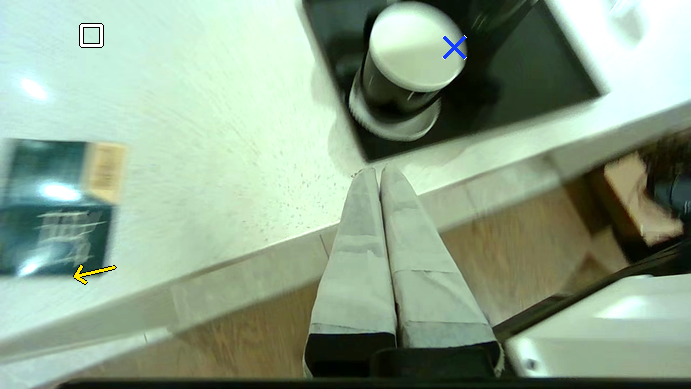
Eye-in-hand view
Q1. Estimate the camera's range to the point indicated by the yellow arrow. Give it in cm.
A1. ~30.8 centimetres

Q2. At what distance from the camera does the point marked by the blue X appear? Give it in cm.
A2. ~33.5 centimetres

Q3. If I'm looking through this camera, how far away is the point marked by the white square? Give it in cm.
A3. ~38.3 centimetres

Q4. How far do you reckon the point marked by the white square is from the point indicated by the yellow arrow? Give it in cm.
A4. ~26.4 centimetres

